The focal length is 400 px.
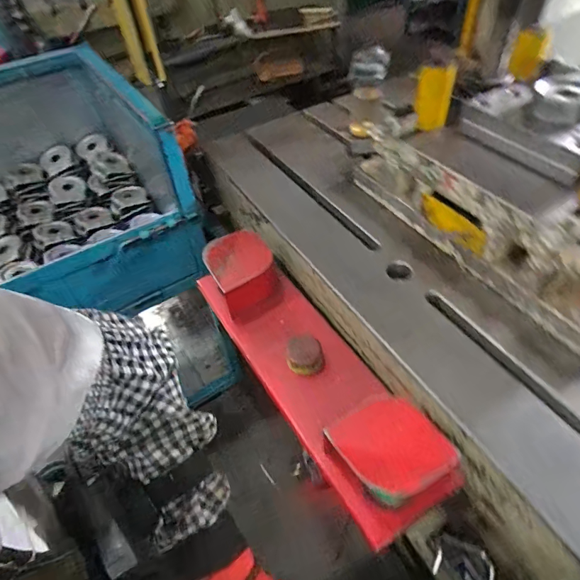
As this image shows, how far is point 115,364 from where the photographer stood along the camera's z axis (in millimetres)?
290

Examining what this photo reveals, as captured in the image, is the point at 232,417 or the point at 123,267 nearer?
the point at 123,267

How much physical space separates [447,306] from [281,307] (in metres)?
0.280

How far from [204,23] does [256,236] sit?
198.0cm

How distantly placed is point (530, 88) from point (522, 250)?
0.284 meters

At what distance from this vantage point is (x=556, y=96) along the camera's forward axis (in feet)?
1.979

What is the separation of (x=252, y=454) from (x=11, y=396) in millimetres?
1167

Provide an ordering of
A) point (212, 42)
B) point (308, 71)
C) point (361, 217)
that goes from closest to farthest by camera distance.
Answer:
point (361, 217) → point (212, 42) → point (308, 71)

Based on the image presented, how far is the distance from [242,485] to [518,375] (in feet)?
2.991

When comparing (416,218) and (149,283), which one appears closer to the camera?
(416,218)

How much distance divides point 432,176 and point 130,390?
22.28 inches

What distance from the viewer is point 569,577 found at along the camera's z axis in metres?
0.448

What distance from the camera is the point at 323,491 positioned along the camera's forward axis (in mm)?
1161

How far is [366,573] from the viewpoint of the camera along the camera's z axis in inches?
39.91

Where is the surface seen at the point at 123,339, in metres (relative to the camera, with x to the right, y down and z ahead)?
(-0.127, 0.038, 0.307)

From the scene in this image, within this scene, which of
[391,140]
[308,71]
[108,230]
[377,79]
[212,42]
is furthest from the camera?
[308,71]

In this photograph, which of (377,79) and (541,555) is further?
(377,79)

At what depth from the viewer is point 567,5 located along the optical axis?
39.24 inches

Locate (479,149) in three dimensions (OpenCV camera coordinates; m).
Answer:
(0.303, -0.224, 0.642)

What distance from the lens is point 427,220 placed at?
0.698 m

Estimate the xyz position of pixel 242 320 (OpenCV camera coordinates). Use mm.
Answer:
(-86, 54, 724)

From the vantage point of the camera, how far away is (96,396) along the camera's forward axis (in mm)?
267

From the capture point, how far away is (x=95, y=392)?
0.265m
